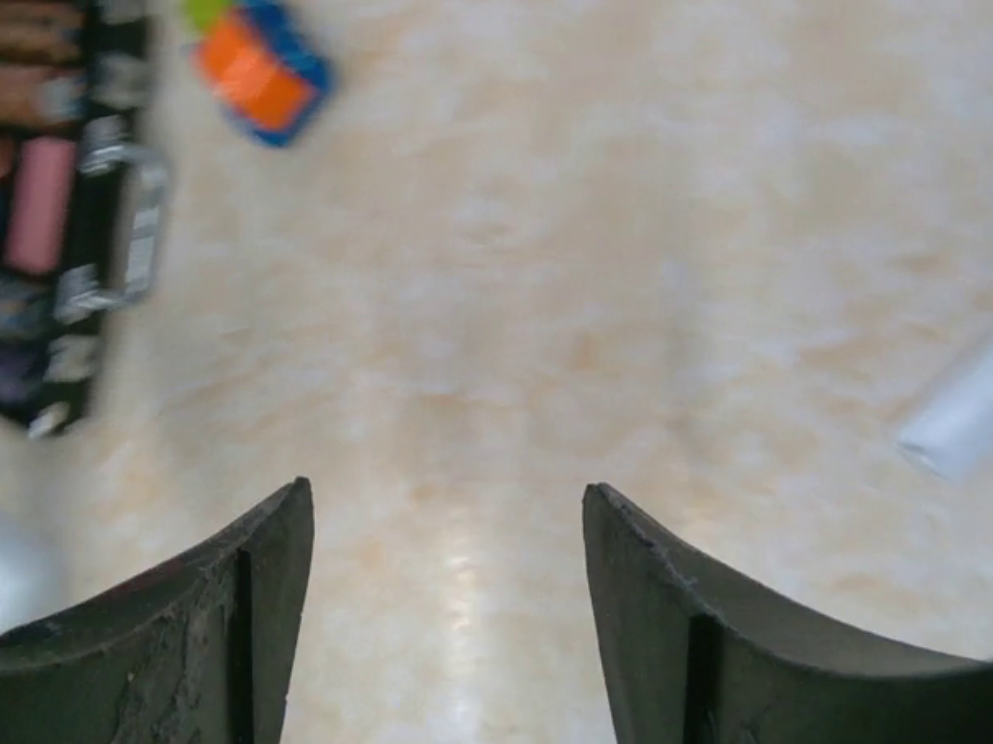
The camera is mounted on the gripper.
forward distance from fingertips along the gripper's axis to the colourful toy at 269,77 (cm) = 28.2
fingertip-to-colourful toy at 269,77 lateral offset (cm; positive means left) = +9.7
